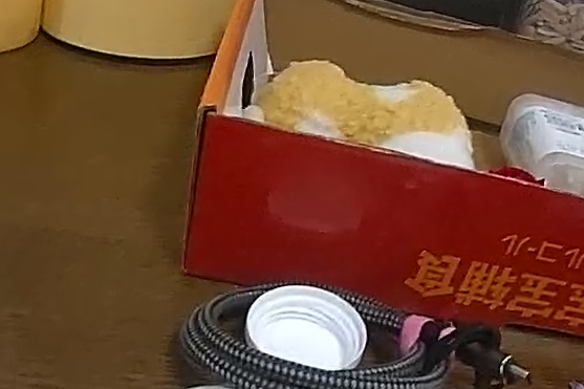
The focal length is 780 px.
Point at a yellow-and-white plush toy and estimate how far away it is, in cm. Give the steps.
Position in the image: (315, 99)
Opposite edges: (263, 85), (468, 130)
Span in the image = sqrt((468 - 263)^2 + (130 - 85)^2) = 210 px
Actual span ≈ 9.8 cm
Depth = focal length * actual span / span in the image = 780 * 9.8 / 210 = 36.4 cm
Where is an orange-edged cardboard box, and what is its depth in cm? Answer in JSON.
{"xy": [419, 236], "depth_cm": 28.7}
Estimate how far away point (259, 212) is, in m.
0.286
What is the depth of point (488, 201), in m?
0.276
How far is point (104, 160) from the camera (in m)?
0.372
